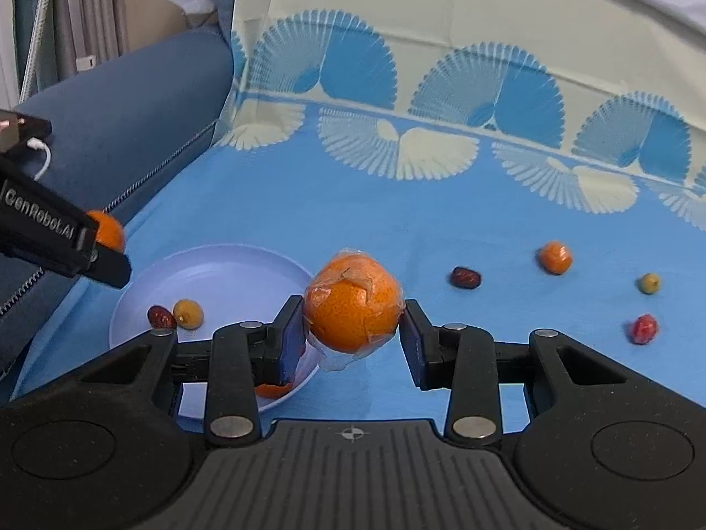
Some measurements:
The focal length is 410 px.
Q1. To be at the yellow-green fruit at (649, 282), must the plastic-wrapped orange at (352, 299) go farther from the camera or closer to it?
A1. Farther

Q2. Looking at the gripper camera image, is the plastic-wrapped orange at (352, 299) narrower than 75 millimetres? Yes or no?
A2. Yes

Q3. Toward which side of the image, left or right, must the red fruit at (643, 329) move to be horizontally centred?
A3. Left

